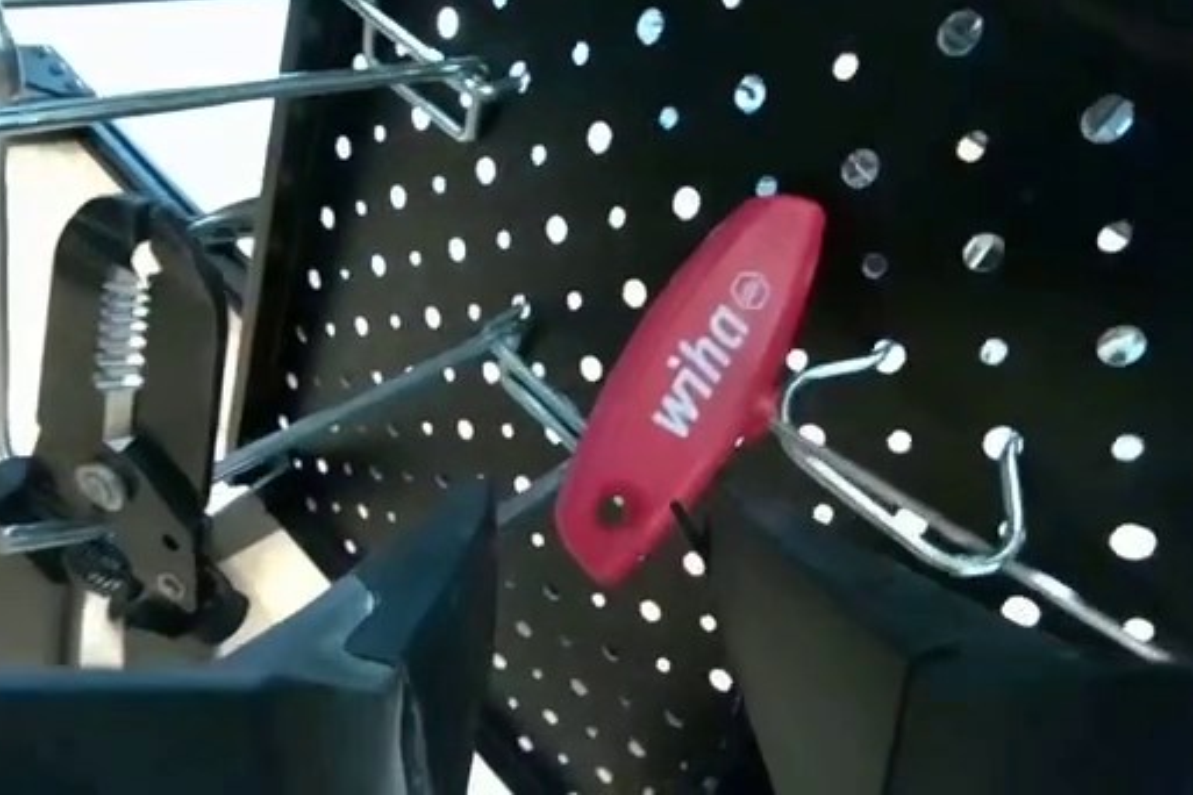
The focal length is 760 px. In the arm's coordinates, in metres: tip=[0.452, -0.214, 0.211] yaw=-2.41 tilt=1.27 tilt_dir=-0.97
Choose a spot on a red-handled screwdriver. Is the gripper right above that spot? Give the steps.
Red-handled screwdriver: pixel (696, 389)
Going straight down, the gripper lands: below the picture
Gap right in the picture ≈ 0.014 m
Gap up in the picture ≈ 0.023 m
Picture right, in the arm's axes = (cos(yaw), sin(yaw)) = (cos(-2.41), sin(-2.41)) = (-0.744, -0.668)
Picture up, in the arm's axes = (-sin(yaw), cos(yaw)) = (0.668, -0.744)
Move = gap right × picture right + gap up × picture up = 0.014 × (-0.744, -0.668) + 0.023 × (0.668, -0.744) = (0.005, -0.026) m
Target = tip + move = (0.452, -0.214) + (0.005, -0.026) = (0.457, -0.240) m
Length of the move = √(0.005² + (-0.026)²) = 0.026 m
Lined up (within 0.02 m)? 0.026 ≥ 0.02, so no
